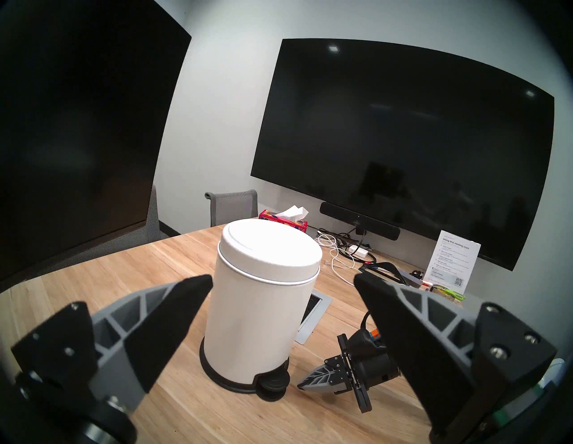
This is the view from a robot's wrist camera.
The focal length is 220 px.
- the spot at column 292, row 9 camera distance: 1.339 m
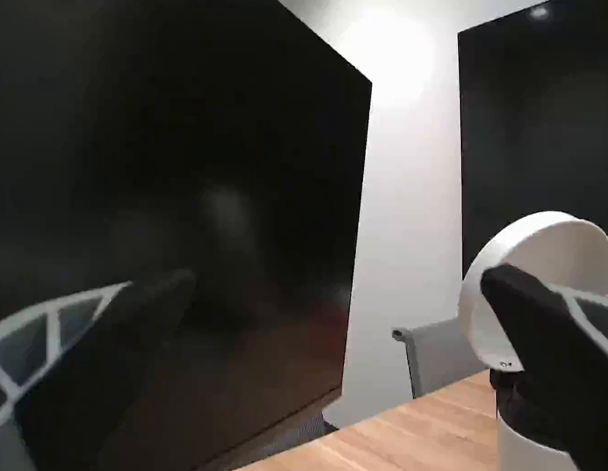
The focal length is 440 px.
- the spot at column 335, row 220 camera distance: 0.445 m
